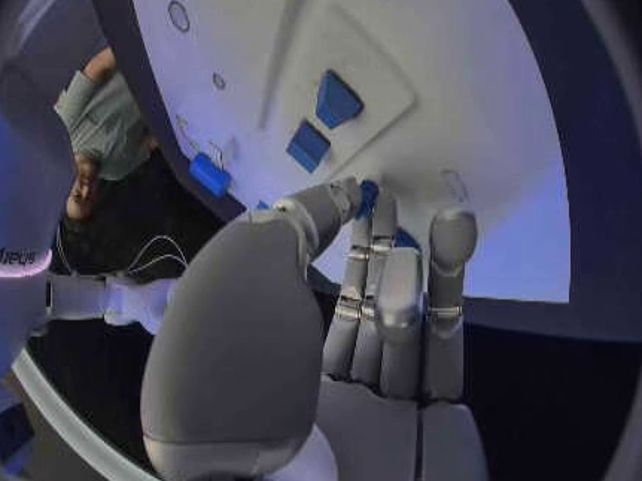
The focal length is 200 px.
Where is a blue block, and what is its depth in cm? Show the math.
Position in the image: (337, 104)
Edges: (319, 87), (350, 118)
Span in the image = sqrt((350 - 319)^2 + (118 - 87)^2) = 44 px
Actual span ≈ 1.9 cm
Depth = focal length * actual span / span in the image = 200 * 1.9 / 44 = 8.6 cm
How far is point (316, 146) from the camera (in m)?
0.12
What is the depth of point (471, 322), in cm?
21.1
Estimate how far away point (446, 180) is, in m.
0.10
